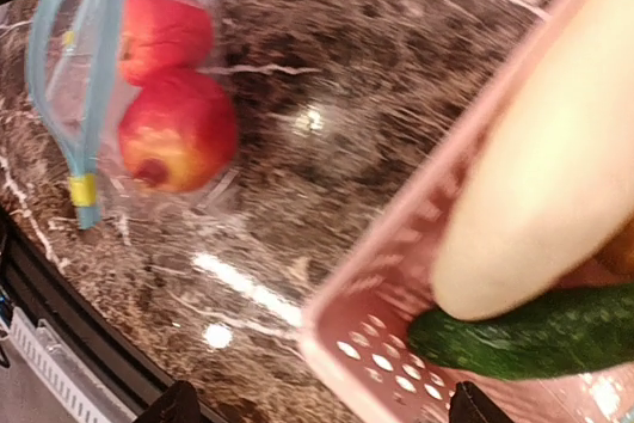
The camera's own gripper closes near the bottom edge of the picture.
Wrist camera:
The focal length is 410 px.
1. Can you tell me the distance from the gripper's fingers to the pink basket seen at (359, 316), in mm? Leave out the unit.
93
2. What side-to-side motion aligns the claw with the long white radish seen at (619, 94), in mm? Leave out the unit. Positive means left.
-92
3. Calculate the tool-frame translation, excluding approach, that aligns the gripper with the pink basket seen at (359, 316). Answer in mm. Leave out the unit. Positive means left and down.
-16, 42
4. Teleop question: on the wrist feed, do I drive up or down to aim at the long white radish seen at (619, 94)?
up
